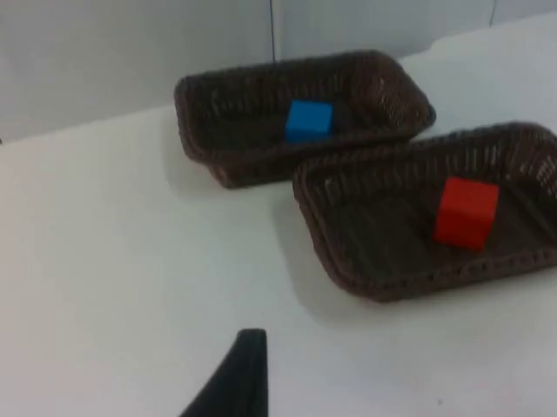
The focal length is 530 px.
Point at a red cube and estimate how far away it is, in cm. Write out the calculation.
Position in the image: (468, 201)
Endpoints: (459, 246), (473, 181)
Apparent size = √((473 − 459)² + (246 − 181)²) = 66 px
True size ≈ 6.6 cm
Depth = focal length × true size / apparent size = 530 × 6.6 / 66 = 53.0 cm
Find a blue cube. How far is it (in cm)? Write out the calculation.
Position in the image: (308, 123)
Endpoints: (287, 120), (330, 124)
Apparent size = √((330 − 287)² + (124 − 120)²) = 43 px
True size ≈ 5.0 cm
Depth = focal length × true size / apparent size = 530 × 5.0 / 43 = 61.6 cm
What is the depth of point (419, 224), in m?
0.559
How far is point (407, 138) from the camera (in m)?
0.602
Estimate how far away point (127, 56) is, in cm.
70.6
